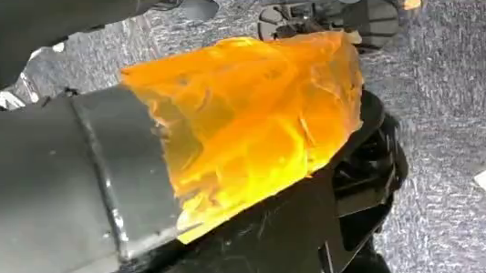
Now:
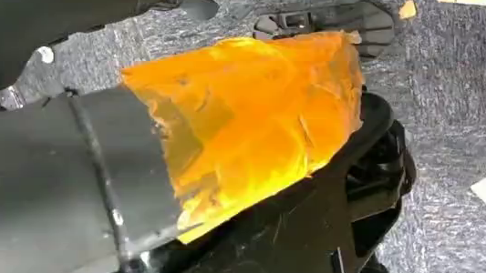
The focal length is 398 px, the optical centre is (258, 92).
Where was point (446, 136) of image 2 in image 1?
[450, 126]
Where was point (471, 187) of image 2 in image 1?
[475, 178]
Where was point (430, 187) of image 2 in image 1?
[434, 177]
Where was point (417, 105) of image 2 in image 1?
[421, 96]
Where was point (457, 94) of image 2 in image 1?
[461, 85]
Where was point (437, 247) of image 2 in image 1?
[439, 236]
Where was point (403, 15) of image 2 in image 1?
[408, 5]
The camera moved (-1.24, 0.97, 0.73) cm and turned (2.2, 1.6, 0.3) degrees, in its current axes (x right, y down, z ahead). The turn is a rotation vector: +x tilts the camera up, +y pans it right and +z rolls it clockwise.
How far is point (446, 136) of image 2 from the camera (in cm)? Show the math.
In image 1: (450, 126)
Lens distortion: small
Without the rotation = (450, 126) rotated by (-2.2, -1.6, -0.3) degrees = (437, 140)
Shift in x = 437 - 446 = -9 px, too small to triangulate
Depth by eye ≈ 70.0 cm
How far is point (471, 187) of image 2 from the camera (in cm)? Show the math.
In image 1: (475, 178)
Lens distortion: small
Without the rotation = (475, 178) rotated by (-2.2, -1.6, -0.3) degrees = (463, 192)
Shift in x = 463 - 471 = -8 px, too small to triangulate
Depth by eye ≈ 72.9 cm
